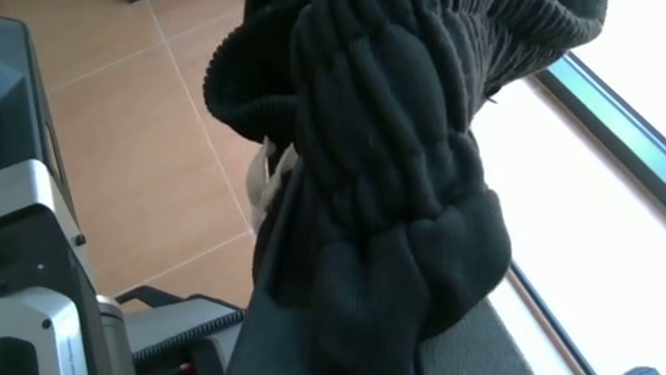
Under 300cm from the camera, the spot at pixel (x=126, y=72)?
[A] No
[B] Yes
[B] Yes
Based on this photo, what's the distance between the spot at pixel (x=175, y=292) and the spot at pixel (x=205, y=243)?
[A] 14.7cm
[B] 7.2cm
[A] 14.7cm
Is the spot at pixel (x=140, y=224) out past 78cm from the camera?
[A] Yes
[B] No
[A] Yes
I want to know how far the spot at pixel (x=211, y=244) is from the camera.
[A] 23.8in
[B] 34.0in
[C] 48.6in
[C] 48.6in
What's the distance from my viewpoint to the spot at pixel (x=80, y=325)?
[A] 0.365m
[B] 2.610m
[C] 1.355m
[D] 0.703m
[A] 0.365m
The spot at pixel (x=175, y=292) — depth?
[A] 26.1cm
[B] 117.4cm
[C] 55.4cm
[B] 117.4cm
